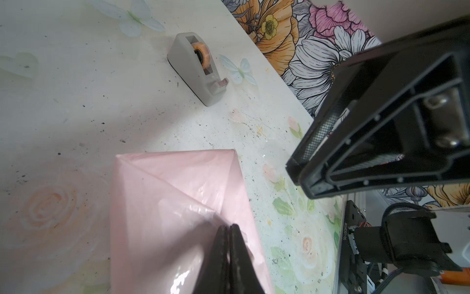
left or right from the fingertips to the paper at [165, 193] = left
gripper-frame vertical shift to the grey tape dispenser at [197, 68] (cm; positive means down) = -6.5
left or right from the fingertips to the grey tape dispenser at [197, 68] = left
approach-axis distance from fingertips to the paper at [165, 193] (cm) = 0.6
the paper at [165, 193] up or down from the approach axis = up
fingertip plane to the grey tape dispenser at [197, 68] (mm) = 245
